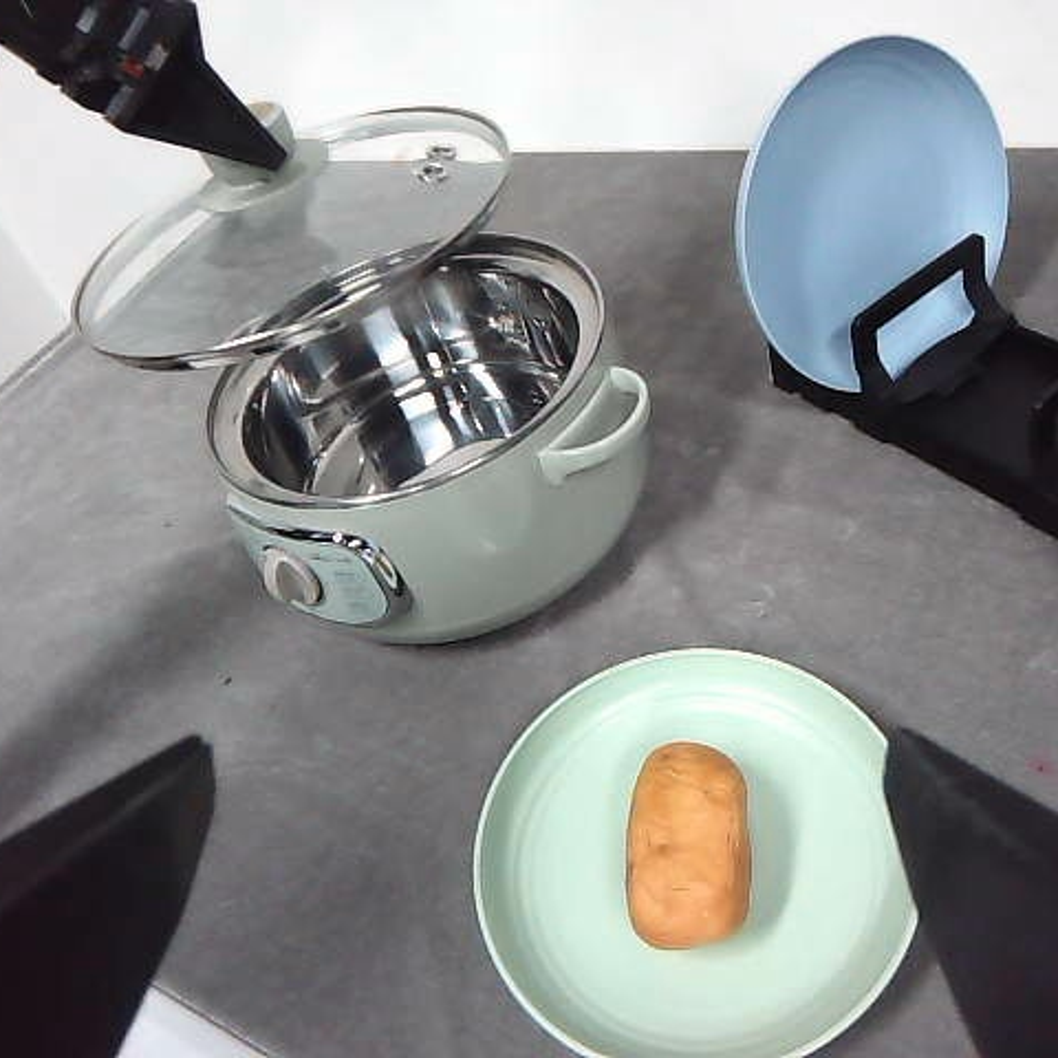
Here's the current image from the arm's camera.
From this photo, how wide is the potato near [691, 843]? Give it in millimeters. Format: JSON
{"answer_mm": 51}
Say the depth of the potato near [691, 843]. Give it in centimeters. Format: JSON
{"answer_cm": 41}
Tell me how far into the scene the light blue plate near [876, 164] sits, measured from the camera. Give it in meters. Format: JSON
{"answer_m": 0.61}
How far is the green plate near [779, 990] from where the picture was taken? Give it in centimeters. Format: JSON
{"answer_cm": 41}
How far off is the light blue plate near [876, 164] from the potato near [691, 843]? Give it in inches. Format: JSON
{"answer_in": 17}
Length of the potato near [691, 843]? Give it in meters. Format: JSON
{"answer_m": 0.09}
